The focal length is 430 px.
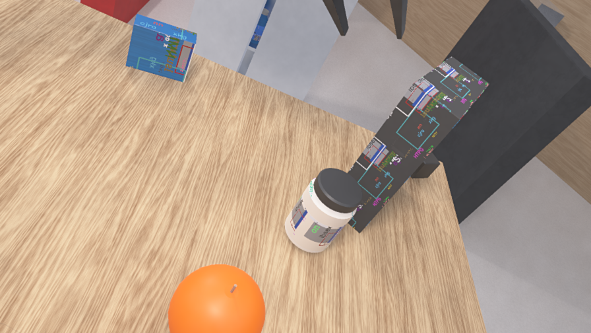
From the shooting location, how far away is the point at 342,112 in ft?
7.092

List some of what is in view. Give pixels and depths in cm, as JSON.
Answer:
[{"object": "jar", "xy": [323, 210], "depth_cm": 46.6}, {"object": "box", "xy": [160, 48], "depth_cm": 60.0}]

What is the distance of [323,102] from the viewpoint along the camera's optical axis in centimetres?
215.4

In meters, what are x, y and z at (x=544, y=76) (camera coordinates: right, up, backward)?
(0.855, 0.309, -1.461)

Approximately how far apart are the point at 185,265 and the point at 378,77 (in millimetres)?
2377

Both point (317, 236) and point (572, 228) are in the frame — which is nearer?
point (317, 236)

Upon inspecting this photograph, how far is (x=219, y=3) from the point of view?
1.498 meters

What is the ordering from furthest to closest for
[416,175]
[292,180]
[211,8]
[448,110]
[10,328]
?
[211,8], [416,175], [292,180], [448,110], [10,328]

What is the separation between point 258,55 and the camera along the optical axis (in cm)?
167.4

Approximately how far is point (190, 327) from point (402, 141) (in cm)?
30.2

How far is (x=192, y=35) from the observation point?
0.612 meters

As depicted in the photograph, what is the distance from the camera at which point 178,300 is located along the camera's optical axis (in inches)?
13.78

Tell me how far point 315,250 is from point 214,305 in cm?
19.3

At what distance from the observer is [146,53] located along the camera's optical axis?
1.980ft

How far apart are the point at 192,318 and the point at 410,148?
299 millimetres

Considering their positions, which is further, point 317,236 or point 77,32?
point 77,32

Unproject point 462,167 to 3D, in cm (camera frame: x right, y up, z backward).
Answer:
(67.2, -0.4, -171.2)

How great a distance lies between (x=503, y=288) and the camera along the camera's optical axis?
1.738 metres
